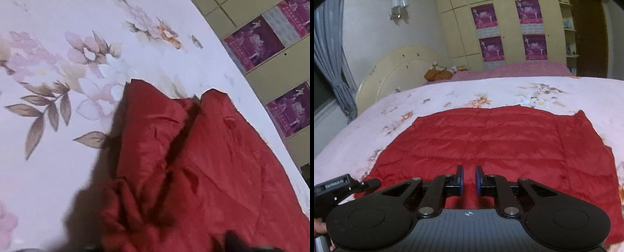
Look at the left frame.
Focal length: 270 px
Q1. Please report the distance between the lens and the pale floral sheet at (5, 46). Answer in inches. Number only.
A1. 6.1

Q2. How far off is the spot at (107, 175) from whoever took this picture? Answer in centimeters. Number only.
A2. 16.5

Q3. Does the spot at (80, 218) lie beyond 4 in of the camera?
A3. yep

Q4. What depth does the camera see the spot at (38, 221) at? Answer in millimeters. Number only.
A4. 114

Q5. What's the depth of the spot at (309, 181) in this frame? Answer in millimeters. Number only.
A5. 2874

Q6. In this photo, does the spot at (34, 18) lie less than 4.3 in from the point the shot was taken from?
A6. nope

